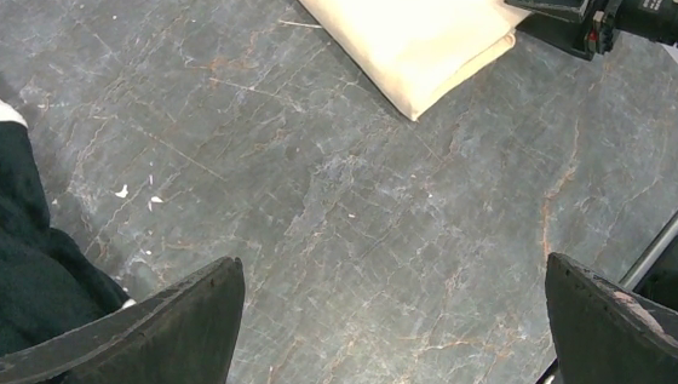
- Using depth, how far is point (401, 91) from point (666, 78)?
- It comes to 37.2 centimetres.
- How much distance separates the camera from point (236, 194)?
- The depth is 44.7 centimetres.
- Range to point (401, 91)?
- Estimated at 47.1 centimetres.
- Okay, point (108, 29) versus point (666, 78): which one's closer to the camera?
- Closer: point (108, 29)
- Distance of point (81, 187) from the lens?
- It's 42.3 centimetres away.
